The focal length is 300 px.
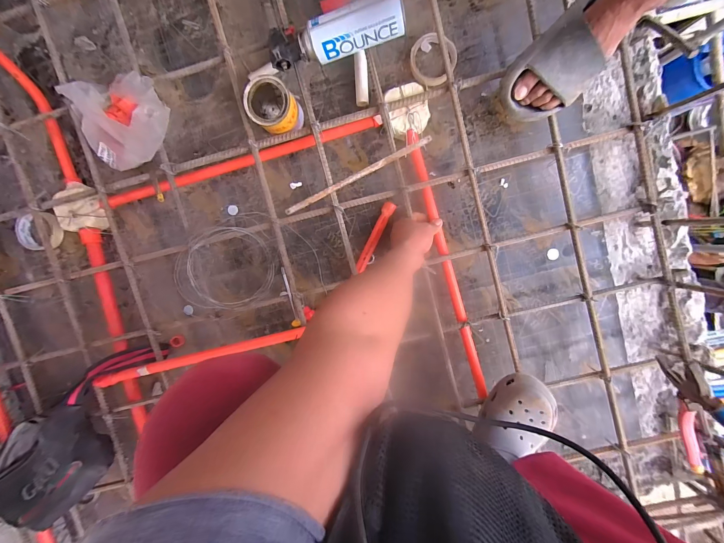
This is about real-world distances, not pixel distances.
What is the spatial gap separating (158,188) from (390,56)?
547 millimetres

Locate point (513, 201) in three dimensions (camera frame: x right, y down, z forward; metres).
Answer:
(0.343, -0.158, 0.691)

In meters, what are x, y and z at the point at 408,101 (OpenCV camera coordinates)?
(0.091, -0.331, 0.595)

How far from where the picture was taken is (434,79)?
0.633 metres

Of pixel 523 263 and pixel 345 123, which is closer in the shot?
pixel 345 123

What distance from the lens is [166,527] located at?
133mm

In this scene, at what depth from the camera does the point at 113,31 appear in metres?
0.661

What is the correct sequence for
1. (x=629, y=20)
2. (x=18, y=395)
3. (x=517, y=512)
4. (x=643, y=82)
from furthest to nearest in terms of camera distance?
(x=18, y=395) > (x=643, y=82) > (x=629, y=20) > (x=517, y=512)

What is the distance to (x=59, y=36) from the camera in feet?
2.105

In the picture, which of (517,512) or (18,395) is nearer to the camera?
(517,512)

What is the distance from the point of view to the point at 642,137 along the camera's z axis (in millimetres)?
552

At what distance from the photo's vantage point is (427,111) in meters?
0.601

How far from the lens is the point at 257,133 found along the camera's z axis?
647 mm

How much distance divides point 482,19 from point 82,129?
859 mm

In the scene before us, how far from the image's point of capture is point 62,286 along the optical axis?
0.671 m

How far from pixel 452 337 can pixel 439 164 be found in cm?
38.2

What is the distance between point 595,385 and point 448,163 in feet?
2.022

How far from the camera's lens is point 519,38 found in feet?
2.219

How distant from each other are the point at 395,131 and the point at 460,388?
570 millimetres

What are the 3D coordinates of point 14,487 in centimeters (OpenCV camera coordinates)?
(-74.8, 46.5, 65.5)

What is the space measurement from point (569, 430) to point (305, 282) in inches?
28.96

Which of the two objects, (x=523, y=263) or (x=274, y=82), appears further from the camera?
(x=523, y=263)

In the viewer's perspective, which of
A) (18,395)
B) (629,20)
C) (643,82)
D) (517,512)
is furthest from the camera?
(18,395)
